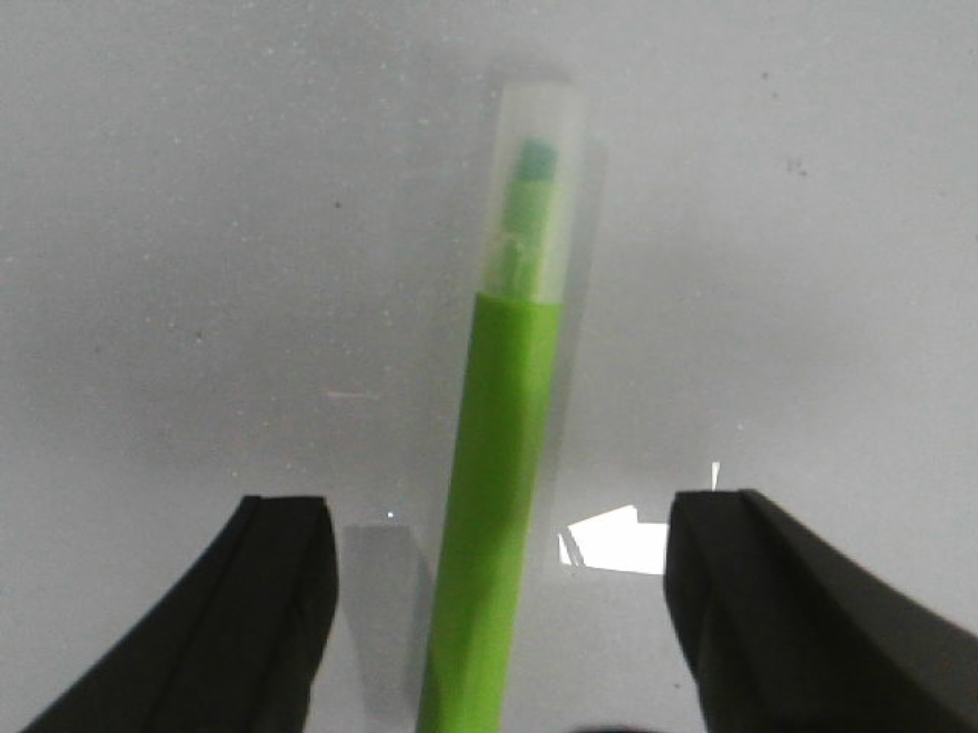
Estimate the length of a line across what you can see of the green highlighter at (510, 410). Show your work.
Physical span ≈ 1.5 cm
Opposite edges: (462, 404), (546, 415)
Span in the image = √((546 - 462)² + (415 - 404)²) = 85 px
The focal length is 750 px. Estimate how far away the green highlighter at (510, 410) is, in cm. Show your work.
Distance from the camera = focal length × physical span / span in the image = 750 × 1.5 / 85 = 13.2 cm
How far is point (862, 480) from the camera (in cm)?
14.0
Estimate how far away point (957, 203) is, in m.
0.131
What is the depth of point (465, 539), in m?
0.131
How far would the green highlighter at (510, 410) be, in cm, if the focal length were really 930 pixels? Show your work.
Distance from the camera = focal length × physical span / span in the image = 930 × 1.5 / 85 = 16.4 cm
